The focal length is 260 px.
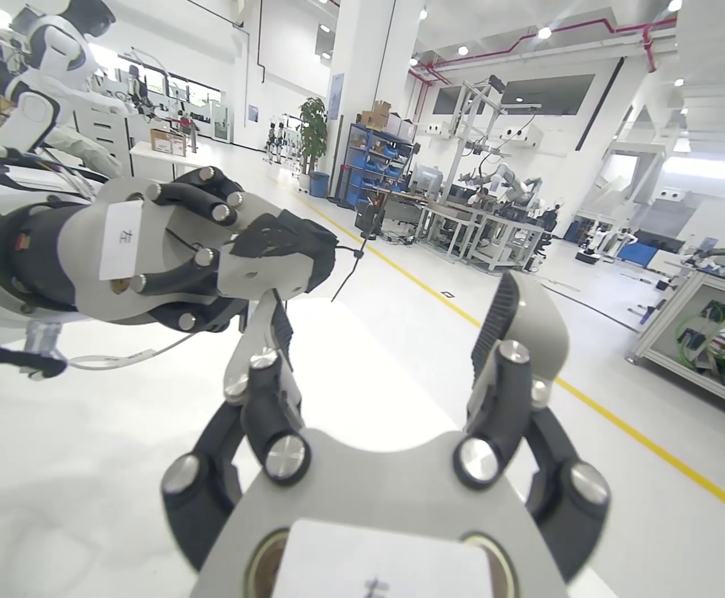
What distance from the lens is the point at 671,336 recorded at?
84.22 inches

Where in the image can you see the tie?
(345,279)

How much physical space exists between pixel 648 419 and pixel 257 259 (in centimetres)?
249.2

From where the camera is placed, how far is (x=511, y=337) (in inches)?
3.08

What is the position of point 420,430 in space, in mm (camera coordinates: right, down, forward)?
(57, 237, 396)

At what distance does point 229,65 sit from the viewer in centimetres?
561.5

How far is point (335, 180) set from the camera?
5.182 m

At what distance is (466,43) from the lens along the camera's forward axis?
18.696 feet

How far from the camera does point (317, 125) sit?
5185 mm

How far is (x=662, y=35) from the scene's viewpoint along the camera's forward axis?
405.5 centimetres

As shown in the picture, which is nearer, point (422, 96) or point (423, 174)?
point (423, 174)

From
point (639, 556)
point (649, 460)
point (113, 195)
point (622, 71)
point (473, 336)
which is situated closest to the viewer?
point (113, 195)

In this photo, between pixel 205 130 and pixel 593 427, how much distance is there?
7773mm

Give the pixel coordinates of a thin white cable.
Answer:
(112, 360)

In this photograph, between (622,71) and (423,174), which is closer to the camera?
(423,174)

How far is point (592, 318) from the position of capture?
307.8 cm

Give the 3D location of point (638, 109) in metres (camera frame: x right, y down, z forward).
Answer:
(5.000, -3.350, 4.955)

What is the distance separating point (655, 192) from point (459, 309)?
6295 millimetres

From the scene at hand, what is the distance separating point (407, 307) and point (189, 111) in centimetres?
644.7
